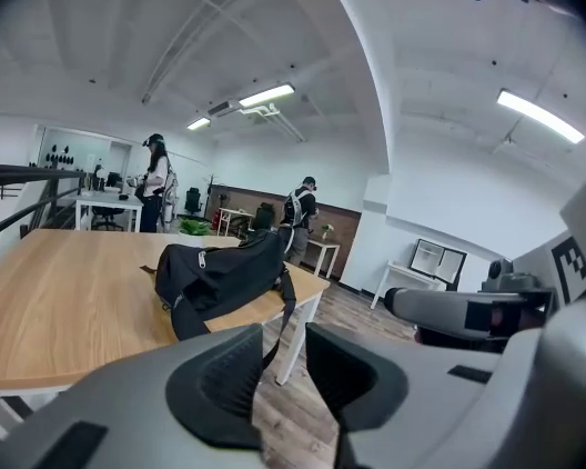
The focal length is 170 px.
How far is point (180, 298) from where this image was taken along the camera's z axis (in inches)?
9.27

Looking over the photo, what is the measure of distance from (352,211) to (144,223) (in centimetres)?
325.5

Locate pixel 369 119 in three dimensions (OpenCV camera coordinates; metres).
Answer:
(0.741, -1.115, 1.390)

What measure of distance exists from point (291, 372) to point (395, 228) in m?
2.583

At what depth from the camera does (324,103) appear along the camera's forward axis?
2621 millimetres

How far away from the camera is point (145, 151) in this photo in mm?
3829

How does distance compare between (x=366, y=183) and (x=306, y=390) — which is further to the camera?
(x=366, y=183)

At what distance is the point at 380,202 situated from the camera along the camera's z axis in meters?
2.555

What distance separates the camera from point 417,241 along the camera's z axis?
7.117 ft

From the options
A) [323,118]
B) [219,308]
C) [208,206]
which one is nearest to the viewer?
[219,308]

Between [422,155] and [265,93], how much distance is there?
2.741 metres

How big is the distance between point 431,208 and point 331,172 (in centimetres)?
189.8

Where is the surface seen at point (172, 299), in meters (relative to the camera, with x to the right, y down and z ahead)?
(-0.195, 0.104, 0.222)

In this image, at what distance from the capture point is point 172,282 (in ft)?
0.752

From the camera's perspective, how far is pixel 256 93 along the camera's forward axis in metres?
2.315

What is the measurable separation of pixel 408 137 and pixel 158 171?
378.2cm

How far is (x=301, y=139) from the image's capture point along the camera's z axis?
11.449 ft

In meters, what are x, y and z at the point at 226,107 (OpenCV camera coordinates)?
(-1.257, -2.520, 2.725)

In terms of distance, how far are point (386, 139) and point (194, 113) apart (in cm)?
526.8

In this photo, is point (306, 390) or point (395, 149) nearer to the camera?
point (306, 390)

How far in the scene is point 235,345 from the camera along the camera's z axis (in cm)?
7.4

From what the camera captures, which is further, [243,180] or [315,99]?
[243,180]

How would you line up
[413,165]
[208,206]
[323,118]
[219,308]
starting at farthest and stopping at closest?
[208,206] > [323,118] > [413,165] > [219,308]
